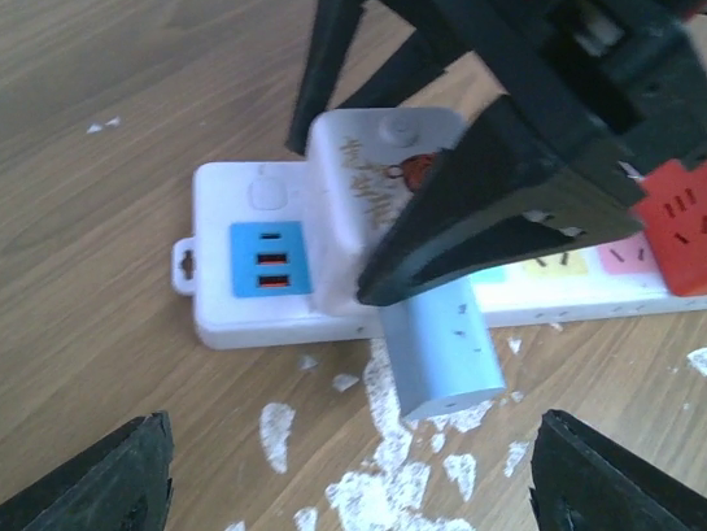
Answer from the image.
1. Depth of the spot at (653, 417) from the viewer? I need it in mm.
241 millimetres
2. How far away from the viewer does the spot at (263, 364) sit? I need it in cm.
22 centimetres
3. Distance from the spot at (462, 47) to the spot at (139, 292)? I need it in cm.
17 centimetres
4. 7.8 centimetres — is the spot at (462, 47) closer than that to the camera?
nope
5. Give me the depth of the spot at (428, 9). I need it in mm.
162 millimetres
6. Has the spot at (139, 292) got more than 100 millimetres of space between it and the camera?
yep
